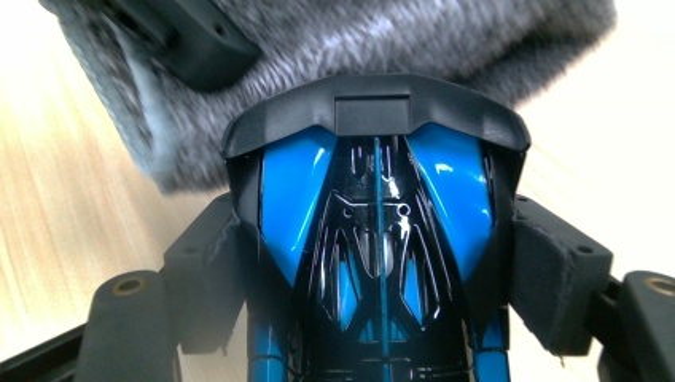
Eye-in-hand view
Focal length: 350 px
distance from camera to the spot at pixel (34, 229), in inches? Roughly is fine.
8 in
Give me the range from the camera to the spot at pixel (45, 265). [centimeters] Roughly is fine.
18 cm
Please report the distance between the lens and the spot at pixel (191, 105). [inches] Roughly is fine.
4 in
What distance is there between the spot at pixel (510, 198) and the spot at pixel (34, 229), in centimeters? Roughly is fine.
24 cm
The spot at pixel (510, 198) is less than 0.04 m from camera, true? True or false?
false
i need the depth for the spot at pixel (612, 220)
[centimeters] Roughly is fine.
19 cm
